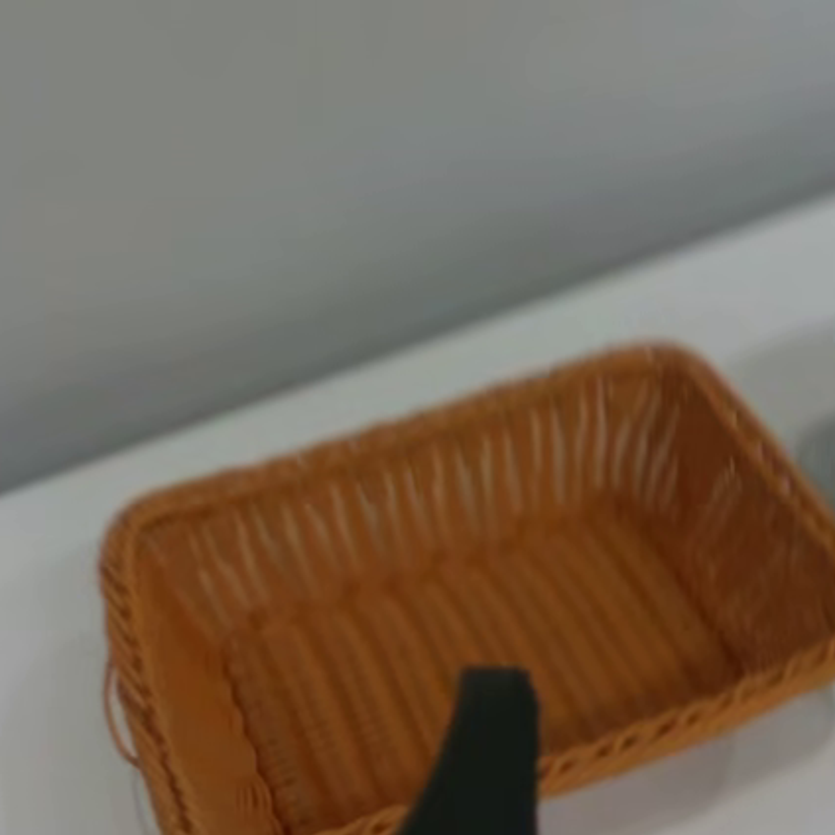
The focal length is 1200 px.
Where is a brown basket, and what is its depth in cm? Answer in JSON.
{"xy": [483, 613], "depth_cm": 56.6}
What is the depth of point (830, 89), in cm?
82.4
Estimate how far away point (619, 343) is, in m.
0.698
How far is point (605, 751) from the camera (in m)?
0.447
